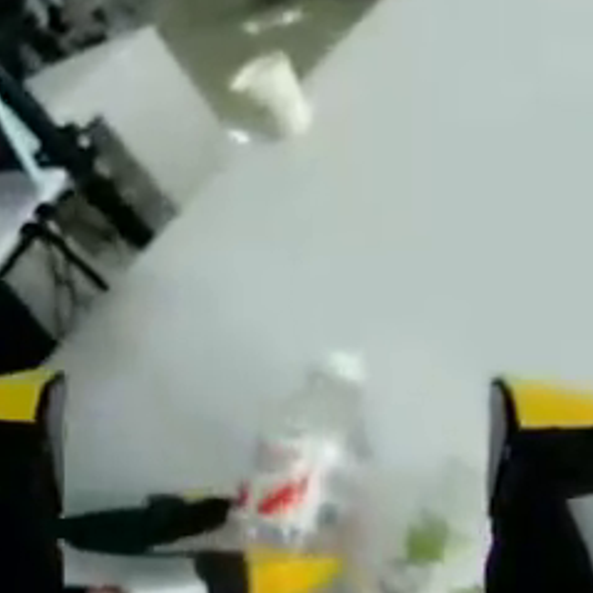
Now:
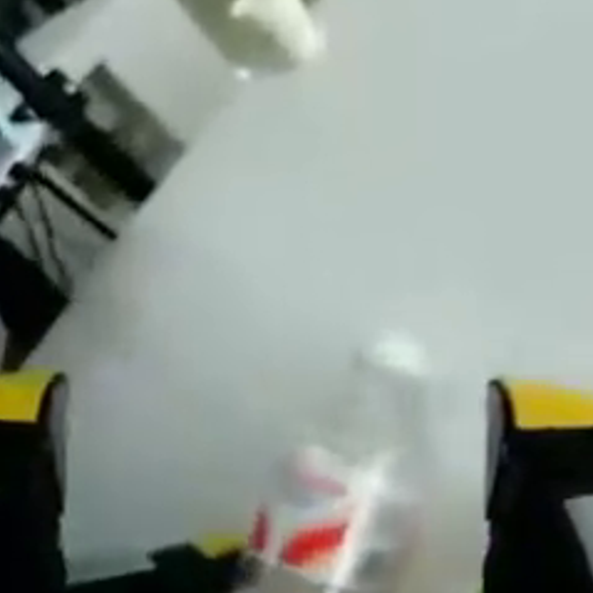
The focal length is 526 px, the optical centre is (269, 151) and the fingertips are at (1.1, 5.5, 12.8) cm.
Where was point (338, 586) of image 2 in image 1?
[302, 531]
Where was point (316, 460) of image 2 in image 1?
[282, 438]
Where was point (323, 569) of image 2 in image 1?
[290, 518]
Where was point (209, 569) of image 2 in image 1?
[186, 513]
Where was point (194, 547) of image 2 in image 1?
[178, 497]
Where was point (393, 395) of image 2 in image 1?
[341, 394]
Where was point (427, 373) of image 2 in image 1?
[366, 379]
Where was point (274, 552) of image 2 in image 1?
[252, 505]
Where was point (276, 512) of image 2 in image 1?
[252, 475]
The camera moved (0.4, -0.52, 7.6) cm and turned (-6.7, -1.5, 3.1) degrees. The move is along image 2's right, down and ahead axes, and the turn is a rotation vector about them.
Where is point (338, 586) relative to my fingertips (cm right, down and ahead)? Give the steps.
In image 1: (302, 531)
Lens distortion: too large to triangulate
Depth ≈ 14.4 cm
Right of the camera ≈ 2.6 cm
Down from the camera ≈ 16.1 cm
Offset = (right, down, depth) - fingertips = (2.6, 16.1, 14.4) - (1.1, 5.5, 12.8) = (1.5, 10.6, 1.6) cm
Between the fingers? no
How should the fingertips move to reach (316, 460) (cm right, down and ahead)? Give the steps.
In image 1: (282, 438)
Lens distortion: noticeable, but triangulation still works here
With the camera's turn undone = (282, 438) rotated by (6.7, 1.5, -3.1) degrees = (308, 362)
Parallax in y = 362 - 460 = -98 px
Pixels from centre = 362 - 151 = 211 px
Depth = (focal length * move down - pixels from centre * move ahead) / parallax = (526 * (-0.52) - 211 * 7.6) / (-98) = (-273.52 - 1603.6) / (-98) = -1877.12 / (-98) = 19.2 cm
Right of the camera ≈ 2.0 cm
Down from the camera ≈ 12.9 cm
Offset = (right, down, depth) - fingertips = (2.0, 12.9, 19.2) - (1.1, 5.5, 12.8) = (0.9, 7.4, 6.4) cm
Between the fingers? no
